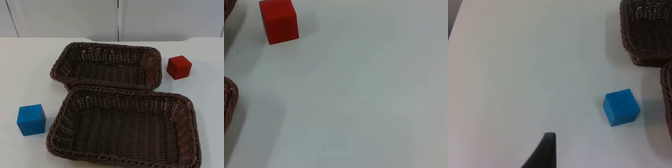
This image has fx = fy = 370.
1. what's the real distance the surface at [306, 164] to the red cube at [278, 19]
Reply in plain English.
The 3D distance between the surface at [306, 164] and the red cube at [278, 19] comes to 23.0 cm.
2. Camera-to-surface at [285, 147] range? Reply in plain English.
The image puts the surface at [285, 147] at a depth of 45.2 cm.
3. Checking: how far is the surface at [345, 5] from the surface at [304, 161]? Reply in plain English.
Measured in 3D, the distance from the surface at [345, 5] to the surface at [304, 161] is 31.2 cm.
4. Estimate the distance from the camera to the surface at [389, 138]. Reply in plain English.
The camera is separated from the surface at [389, 138] by 45.8 cm.
